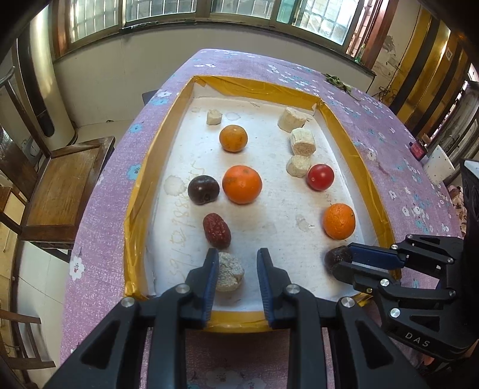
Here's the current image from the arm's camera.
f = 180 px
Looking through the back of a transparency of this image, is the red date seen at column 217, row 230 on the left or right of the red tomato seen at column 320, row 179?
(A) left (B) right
B
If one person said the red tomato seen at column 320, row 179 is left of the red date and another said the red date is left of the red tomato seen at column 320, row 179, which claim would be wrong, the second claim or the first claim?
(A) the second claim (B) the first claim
B
